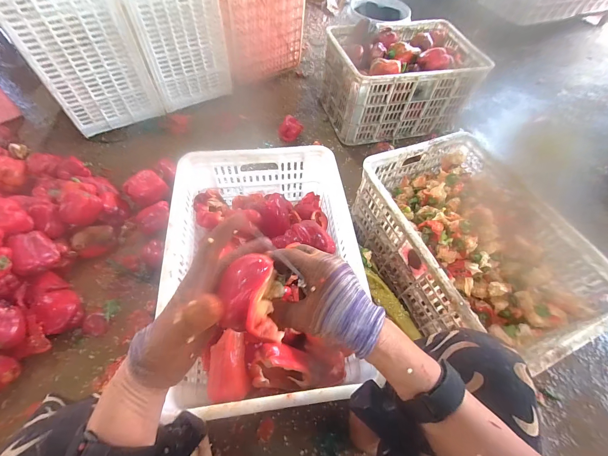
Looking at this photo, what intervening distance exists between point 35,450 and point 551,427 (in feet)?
3.210

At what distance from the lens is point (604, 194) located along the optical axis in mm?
1168

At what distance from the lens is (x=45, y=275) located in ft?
2.288

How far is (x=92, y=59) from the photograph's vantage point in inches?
33.60

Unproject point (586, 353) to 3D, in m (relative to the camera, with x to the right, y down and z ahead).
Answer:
(0.760, 0.339, 0.742)

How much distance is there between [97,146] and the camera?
1005 millimetres

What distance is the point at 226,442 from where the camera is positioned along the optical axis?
59.8 cm

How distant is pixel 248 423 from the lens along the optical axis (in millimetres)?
619

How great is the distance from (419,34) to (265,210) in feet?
3.118

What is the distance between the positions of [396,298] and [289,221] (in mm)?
338

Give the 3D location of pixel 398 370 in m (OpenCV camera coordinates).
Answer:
(0.087, 0.131, 0.253)

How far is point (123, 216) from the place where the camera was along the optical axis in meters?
0.801

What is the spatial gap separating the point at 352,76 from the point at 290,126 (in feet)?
0.913

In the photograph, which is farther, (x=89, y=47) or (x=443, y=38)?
(x=443, y=38)

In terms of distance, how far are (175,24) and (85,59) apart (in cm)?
29.8

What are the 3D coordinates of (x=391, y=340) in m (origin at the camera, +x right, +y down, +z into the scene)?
(0.083, 0.106, 0.261)

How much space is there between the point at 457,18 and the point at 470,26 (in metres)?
0.097

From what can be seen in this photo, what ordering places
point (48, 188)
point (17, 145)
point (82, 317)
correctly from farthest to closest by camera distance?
point (17, 145)
point (48, 188)
point (82, 317)

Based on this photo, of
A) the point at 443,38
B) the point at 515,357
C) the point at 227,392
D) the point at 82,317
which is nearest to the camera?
the point at 515,357

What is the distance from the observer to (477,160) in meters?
0.754

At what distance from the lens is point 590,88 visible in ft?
5.314

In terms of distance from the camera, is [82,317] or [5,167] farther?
[5,167]

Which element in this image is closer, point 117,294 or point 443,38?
point 117,294
